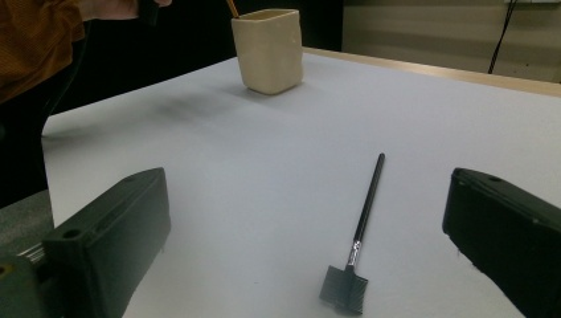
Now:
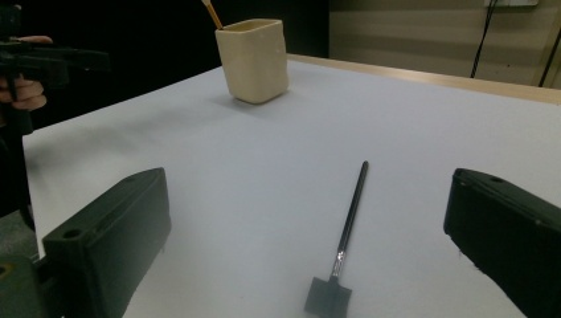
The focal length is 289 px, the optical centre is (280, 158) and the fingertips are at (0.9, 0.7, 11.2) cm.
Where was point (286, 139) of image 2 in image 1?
[300, 130]
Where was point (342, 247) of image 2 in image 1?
[358, 238]
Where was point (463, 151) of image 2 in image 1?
[480, 145]
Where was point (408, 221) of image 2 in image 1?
[425, 214]
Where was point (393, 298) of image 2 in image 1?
[410, 290]
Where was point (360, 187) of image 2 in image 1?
[376, 179]
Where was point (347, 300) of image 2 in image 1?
[363, 289]
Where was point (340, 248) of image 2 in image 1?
[356, 238]
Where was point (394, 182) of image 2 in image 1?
[411, 175]
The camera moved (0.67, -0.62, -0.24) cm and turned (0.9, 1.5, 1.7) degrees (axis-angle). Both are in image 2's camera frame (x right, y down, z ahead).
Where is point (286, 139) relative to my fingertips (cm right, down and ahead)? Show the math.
Match in image 1: (300, 130)
Lens distortion: small
Corrected for the turn = (300, 130) rotated by (-0.9, -1.5, -1.7) degrees = (292, 134)
Parallax in x = 292 − 286 = 6 px, too small to triangulate
Depth by eye ≈ 35.1 cm
Right of the camera = (x − centre x) × depth / focal length = (286 − 280) × 35.1 / 289 = 0.7 cm
Down from the camera = (y − centre y) × depth / focal length = (139 − 158) × 35.1 / 289 = -2.3 cm
Offset = (right, down, depth) − fingertips = (0.7, -2.3, 35.1) − (0.9, 0.7, 11.2) = (-0.2, -3.0, 23.9) cm
Is that point where the fingertips would close? no
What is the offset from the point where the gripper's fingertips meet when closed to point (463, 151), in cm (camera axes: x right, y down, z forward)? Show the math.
Match in image 1: (480, 145)
Lens distortion: small
Corrected for the turn = (480, 145) rotated by (-0.9, -1.5, -1.7) degrees = (468, 144)
Parallax in y = 144 − 151 = -7 px, too small to triangulate
Depth by eye ≈ 28.2 cm
Right of the camera ≈ 18.1 cm
Down from the camera ≈ -0.7 cm
Offset = (right, down, depth) − fingertips = (18.1, -0.7, 28.2) − (0.9, 0.7, 11.2) = (17.2, -1.4, 17.0) cm
Is that point where the fingertips would close? no
